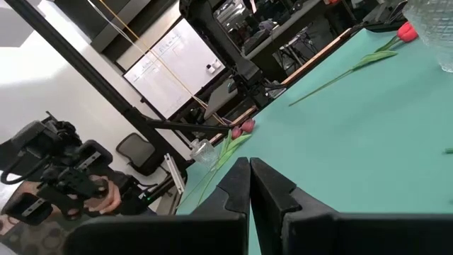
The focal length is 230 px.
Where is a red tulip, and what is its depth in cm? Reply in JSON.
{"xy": [408, 35], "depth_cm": 46.4}
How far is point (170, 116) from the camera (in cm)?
368.2
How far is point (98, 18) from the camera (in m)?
3.334
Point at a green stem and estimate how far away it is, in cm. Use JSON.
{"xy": [348, 71], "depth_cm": 55.4}
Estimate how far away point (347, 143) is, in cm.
36.5
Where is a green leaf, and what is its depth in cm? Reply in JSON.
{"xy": [375, 57], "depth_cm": 50.5}
